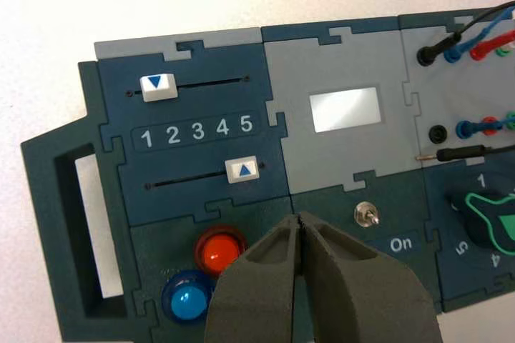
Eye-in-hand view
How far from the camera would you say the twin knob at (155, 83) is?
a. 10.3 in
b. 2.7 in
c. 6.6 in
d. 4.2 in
c
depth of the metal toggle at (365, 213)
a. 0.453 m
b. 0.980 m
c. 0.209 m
c
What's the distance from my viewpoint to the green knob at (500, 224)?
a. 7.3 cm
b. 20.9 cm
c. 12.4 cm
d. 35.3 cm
b
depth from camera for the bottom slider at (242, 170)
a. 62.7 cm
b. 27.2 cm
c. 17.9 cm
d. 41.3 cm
c
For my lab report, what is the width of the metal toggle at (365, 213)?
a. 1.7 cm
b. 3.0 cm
a
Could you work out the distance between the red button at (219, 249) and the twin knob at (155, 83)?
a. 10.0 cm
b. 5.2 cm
a
